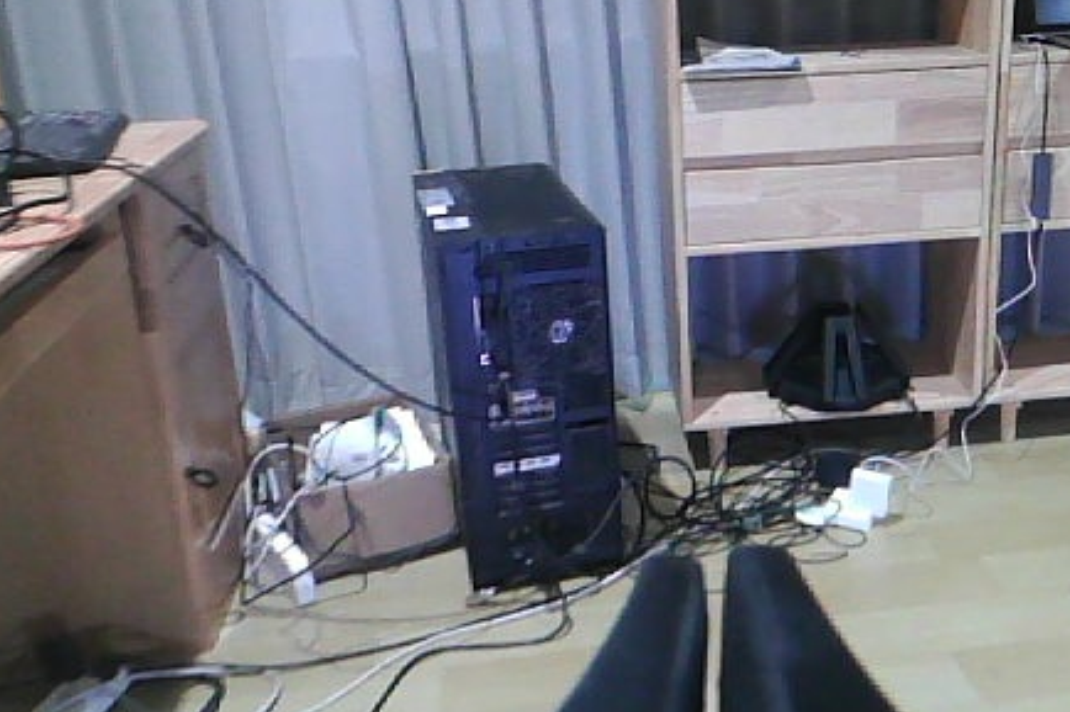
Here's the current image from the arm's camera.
Which is nearer to us in this shot, the shelf at x=841, y=161 or the black computer box at x=523, y=370?
A: the shelf
B: the black computer box
B: the black computer box
how far the black computer box at x=523, y=370 from the shelf at x=841, y=161
No need to be exact.
2ft.
